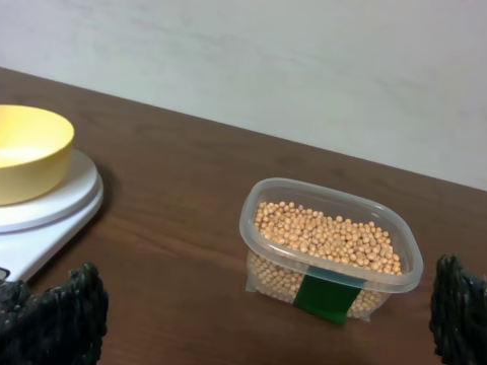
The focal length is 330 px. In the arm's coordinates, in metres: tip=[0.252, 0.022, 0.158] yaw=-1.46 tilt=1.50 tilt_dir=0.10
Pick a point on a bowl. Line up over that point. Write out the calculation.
Bowl: pixel (5, 141)
Where the gripper would land: below the image
Gap right in the image: about -0.246 m
Gap up in the image: about 0.236 m
Image right, in the arm's axes = (cos(yaw), sin(yaw)) = (cos(-1.46), sin(-1.46)) = (0.111, -0.994)
Image up, in the arm's axes = (-sin(yaw), cos(yaw)) = (0.994, 0.111)
Move = gap right * image right + gap up * image up = -0.246 * (0.111, -0.994) + 0.236 * (0.994, 0.111) = (0.207, 0.271) m
Goal = tip + move = (0.252, 0.022) + (0.207, 0.271) = (0.459, 0.293) m
Distance to move = sqrt(0.207^2 + 0.271^2) = 0.341 m
Lined up already (within 0.02 m)? 0.341 >= 0.02, so no
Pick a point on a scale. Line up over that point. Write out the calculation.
Scale: pixel (0, 239)
Where the gripper would land: below the image
Gap right in the image: about -0.195 m
Gap up in the image: about 0.143 m
Image right, in the arm's axes = (cos(yaw), sin(yaw)) = (cos(-1.46), sin(-1.46)) = (0.111, -0.994)
Image up, in the arm's axes = (-sin(yaw), cos(yaw)) = (0.994, 0.111)
Move = gap right * image right + gap up * image up = -0.195 * (0.111, -0.994) + 0.143 * (0.994, 0.111) = (0.120, 0.210) m
Goal = tip + move = (0.252, 0.022) + (0.120, 0.210) = (0.372, 0.232) m
Distance to move = sqrt(0.120^2 + 0.210^2) = 0.242 m
Lined up already (within 0.02 m)? 0.242 >= 0.02, so no
